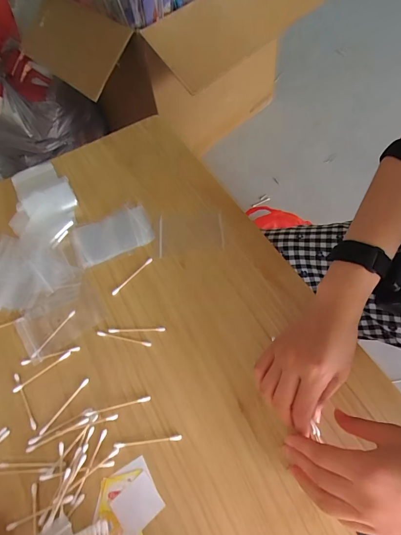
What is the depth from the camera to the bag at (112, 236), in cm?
48.2
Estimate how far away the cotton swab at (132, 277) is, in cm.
44.8
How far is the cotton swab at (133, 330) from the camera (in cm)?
40.9
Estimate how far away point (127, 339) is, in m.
0.40
